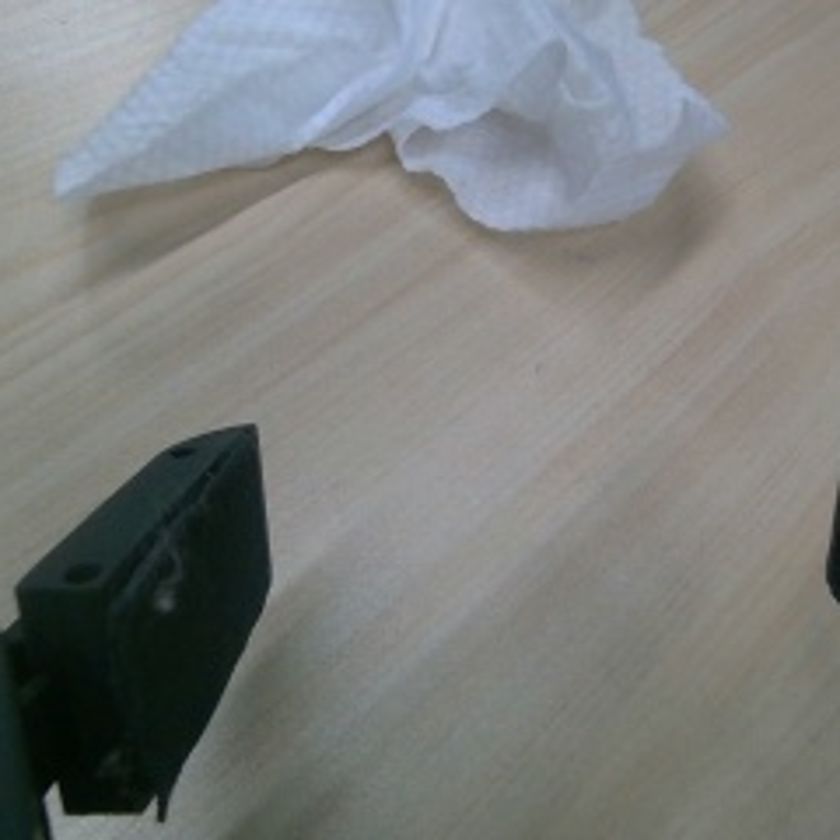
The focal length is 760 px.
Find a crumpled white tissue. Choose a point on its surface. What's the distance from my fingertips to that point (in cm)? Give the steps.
Where the fingertips would meet: at (541, 470), depth: about 11.4 cm
Crumpled white tissue: at (435, 96), depth: about 16.8 cm
Ahead = object depth - fingertip depth = 16.8 - 11.4 = 5.4 cm
Right of the fingertips: about -1.9 cm
Down from the fingertips: about -8.0 cm
Straight-line distance = sqrt(ahead^2 + right^2 + down^2) = sqrt(5.4^2 + (-1.9)^2 + (-8.0)^2) = 9.8 cm
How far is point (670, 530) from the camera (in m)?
0.134
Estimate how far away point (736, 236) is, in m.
0.174
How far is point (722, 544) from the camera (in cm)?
13.4
